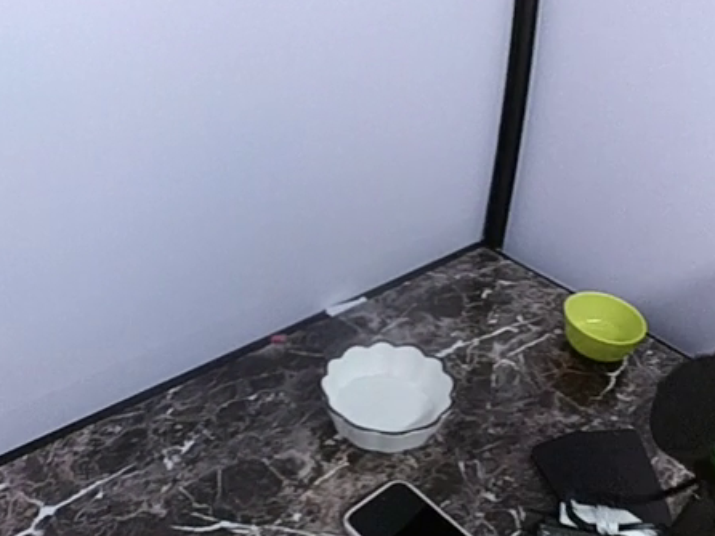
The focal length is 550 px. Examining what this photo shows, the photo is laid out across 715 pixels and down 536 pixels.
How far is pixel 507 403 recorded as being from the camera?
1.954 ft

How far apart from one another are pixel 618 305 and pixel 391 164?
1.194 feet

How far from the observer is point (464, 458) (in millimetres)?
525

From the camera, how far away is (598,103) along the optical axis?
2.477ft

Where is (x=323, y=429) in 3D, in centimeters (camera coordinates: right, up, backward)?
(-3.6, -16.7, -55.5)

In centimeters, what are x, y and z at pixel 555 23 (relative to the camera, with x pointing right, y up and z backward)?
(30.6, 38.1, -76.2)

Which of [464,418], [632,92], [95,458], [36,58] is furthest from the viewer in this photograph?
[632,92]

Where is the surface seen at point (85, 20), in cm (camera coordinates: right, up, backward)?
(-23.5, 22.0, -41.0)

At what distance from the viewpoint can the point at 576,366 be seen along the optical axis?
2.137 feet

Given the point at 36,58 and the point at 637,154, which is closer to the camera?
the point at 36,58

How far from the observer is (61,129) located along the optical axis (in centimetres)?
43.6

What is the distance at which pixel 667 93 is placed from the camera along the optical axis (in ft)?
2.17

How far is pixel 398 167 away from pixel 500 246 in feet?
1.04

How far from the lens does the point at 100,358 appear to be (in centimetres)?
55.0

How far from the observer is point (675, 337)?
0.76m

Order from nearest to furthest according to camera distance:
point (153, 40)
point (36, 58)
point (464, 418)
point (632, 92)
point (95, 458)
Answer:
point (36, 58) < point (153, 40) < point (95, 458) < point (464, 418) < point (632, 92)

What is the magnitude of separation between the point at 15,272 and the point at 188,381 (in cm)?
23.8

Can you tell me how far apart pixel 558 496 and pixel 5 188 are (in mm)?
591

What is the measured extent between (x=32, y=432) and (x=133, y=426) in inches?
4.87

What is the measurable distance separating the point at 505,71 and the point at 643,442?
59.1 centimetres

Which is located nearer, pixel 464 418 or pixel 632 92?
pixel 464 418

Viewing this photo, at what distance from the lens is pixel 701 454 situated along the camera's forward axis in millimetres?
223

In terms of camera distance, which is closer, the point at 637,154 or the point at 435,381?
the point at 435,381
